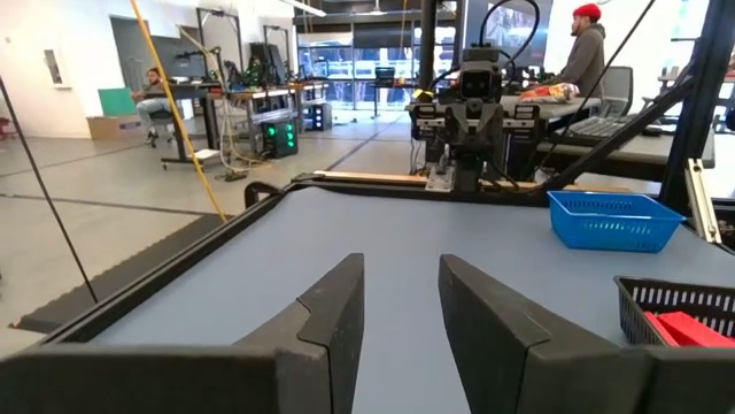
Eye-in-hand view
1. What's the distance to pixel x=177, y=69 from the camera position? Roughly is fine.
4.6 m.
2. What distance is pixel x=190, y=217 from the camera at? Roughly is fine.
3.1 m.
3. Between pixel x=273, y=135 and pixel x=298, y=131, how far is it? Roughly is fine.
0.6 m.
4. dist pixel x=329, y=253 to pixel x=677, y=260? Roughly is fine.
0.5 m.
